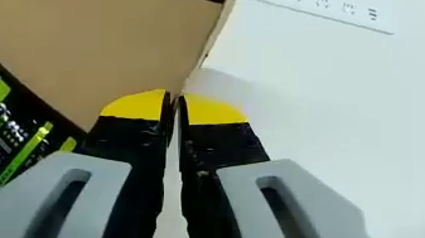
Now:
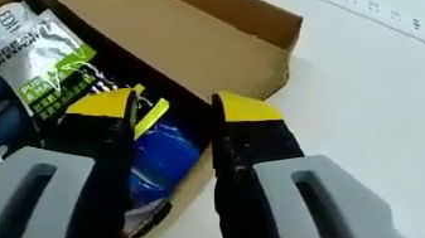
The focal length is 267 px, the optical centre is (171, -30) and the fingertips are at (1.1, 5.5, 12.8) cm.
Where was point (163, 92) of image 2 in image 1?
[67, 129]
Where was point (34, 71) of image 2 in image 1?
out of view
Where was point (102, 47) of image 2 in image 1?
[13, 83]
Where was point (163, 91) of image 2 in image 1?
[66, 128]
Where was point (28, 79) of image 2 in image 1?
out of view
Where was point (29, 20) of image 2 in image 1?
out of view
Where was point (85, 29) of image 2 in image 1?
out of view
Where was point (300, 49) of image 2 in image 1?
[238, 60]
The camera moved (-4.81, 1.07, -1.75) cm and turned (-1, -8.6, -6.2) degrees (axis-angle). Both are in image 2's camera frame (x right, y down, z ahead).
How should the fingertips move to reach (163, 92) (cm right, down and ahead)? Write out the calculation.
In image 1: (67, 129)
Lens distortion: too large to triangulate
Depth by eye ≈ 16.9 cm
Right of the camera ≈ -0.6 cm
Down from the camera ≈ 8.4 cm
From the fingertips = (right, down, depth) - fingertips = (-0.6, 8.4, 16.9) - (1.1, 5.5, 12.8) = (-1.7, 2.9, 4.1) cm
Between the fingers? no
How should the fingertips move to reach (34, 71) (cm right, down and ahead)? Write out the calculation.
In image 1: out of view, so can't triangulate
Depth by eye ≈ 18.4 cm
Right of the camera ≈ -11.0 cm
Down from the camera ≈ 8.2 cm
From the fingertips = (right, down, depth) - fingertips = (-11.0, 8.2, 18.4) - (1.1, 5.5, 12.8) = (-12.1, 2.7, 5.6) cm
Between the fingers? no
